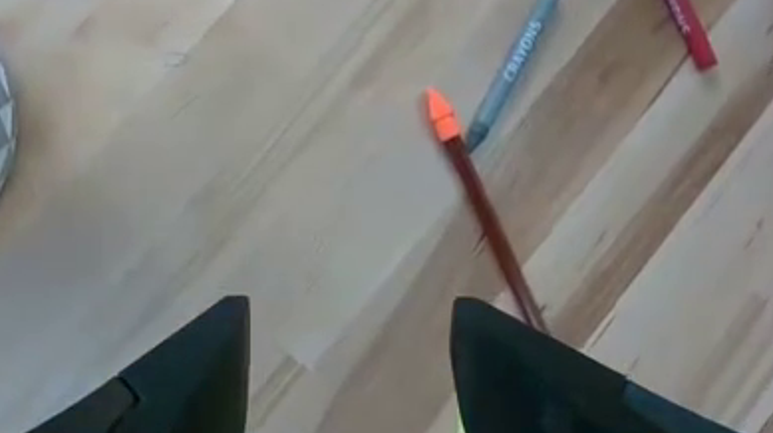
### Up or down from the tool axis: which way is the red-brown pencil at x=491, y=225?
It's down.

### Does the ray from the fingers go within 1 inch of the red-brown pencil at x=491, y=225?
No.

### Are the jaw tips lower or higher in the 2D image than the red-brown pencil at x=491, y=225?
In the 2D image, the jaw tips appear lower than the red-brown pencil at x=491, y=225.

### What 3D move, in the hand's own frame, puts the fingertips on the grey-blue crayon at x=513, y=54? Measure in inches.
Right 3 inches, up 1 inch, forward 8 inches.

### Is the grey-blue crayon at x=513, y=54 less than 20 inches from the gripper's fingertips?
Yes.

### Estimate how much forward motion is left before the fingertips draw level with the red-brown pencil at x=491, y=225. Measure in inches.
7 inches.

